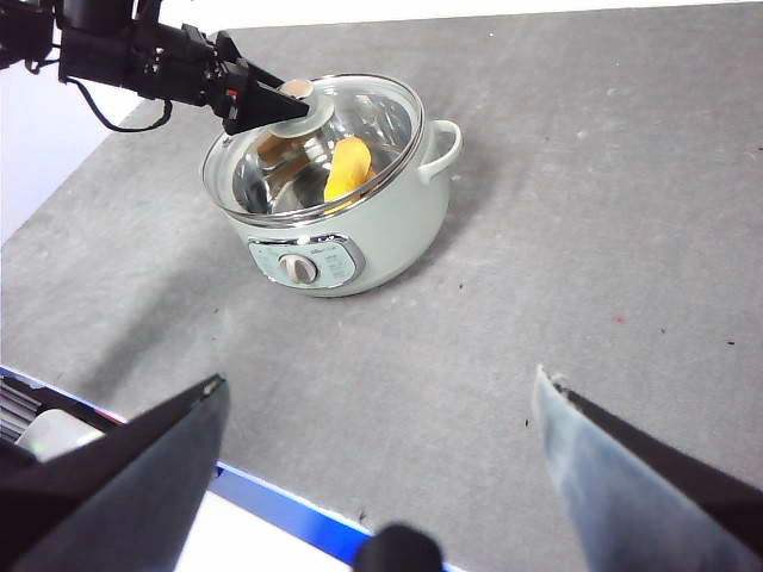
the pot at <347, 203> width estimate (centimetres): 23
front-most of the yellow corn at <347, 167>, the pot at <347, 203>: pot
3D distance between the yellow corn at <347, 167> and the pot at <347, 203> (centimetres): 13
